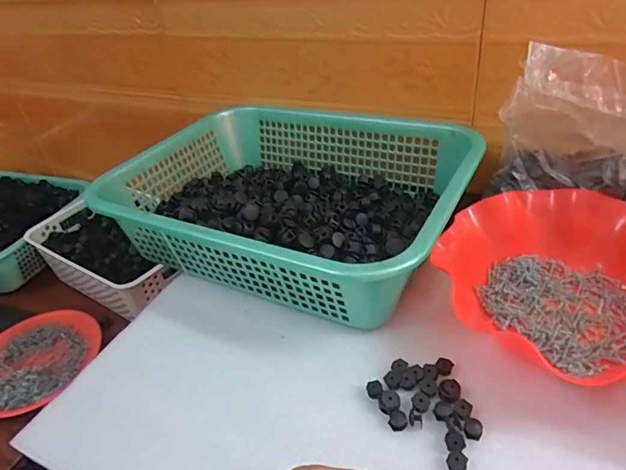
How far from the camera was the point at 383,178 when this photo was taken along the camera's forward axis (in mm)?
610

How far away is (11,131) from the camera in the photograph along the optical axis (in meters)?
1.453

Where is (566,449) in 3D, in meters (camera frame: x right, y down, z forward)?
(0.181, 0.153, 0.333)

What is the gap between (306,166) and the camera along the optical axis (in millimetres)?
670

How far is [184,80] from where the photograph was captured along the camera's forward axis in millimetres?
748

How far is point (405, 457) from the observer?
34.1 cm

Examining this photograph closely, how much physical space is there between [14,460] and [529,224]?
27.13 inches

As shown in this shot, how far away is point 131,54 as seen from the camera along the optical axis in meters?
0.735

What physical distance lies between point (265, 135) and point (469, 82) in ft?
0.969

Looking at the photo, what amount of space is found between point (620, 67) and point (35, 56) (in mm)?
1122

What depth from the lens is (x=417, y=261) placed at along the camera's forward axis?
0.361 m

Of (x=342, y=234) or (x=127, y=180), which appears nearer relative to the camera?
(x=342, y=234)

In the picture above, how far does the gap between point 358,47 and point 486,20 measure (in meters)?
0.154

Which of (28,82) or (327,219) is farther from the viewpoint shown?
(28,82)

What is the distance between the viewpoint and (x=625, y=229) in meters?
0.440

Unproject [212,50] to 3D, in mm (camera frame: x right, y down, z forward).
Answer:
(-146, -267, 676)

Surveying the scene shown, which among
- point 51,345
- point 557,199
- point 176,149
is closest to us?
point 557,199

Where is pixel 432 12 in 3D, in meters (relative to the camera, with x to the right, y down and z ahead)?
(0.134, -0.248, 0.519)

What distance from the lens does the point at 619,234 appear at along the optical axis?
0.441m

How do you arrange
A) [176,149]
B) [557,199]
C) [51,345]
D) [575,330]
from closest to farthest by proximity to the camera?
[575,330] → [557,199] → [176,149] → [51,345]

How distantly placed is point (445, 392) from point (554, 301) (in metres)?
0.152

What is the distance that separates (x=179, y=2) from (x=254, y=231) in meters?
0.403

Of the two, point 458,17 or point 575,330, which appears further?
point 458,17
